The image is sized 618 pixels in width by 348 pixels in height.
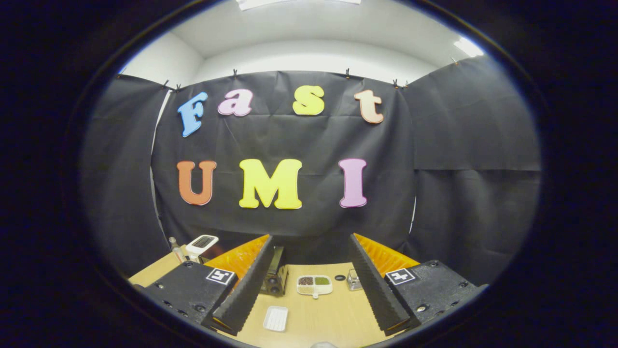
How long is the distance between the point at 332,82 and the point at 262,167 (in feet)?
2.60

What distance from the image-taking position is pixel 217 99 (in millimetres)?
794

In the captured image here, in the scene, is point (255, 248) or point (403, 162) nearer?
point (255, 248)

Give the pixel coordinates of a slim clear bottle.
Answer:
(175, 249)

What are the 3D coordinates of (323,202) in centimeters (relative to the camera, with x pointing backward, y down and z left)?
(-84.0, 16.6, -5.4)

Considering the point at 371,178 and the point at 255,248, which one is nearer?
the point at 255,248

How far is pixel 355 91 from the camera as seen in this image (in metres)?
0.88

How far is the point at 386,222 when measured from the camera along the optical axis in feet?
2.76

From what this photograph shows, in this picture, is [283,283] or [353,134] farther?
[353,134]

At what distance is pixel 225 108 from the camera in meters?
0.80

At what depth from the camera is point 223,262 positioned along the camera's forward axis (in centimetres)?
8.1

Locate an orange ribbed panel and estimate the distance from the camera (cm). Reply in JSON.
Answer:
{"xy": [241, 256], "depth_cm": 9.6}

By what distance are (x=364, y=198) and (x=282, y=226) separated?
1.626 feet

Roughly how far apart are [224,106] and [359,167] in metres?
0.97

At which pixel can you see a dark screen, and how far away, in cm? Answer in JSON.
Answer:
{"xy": [202, 244], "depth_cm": 57.7}

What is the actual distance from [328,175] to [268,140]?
0.41 m

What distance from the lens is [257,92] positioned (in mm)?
824

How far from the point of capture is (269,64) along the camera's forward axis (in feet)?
2.67

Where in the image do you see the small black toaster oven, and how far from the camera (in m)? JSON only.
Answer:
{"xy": [275, 276], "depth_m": 0.414}

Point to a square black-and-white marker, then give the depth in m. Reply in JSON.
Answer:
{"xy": [220, 276], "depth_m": 0.057}

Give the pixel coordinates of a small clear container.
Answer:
(354, 280)

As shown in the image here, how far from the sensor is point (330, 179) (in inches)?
33.47

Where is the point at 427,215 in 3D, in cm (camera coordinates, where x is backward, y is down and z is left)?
(-71.8, 27.3, -68.3)
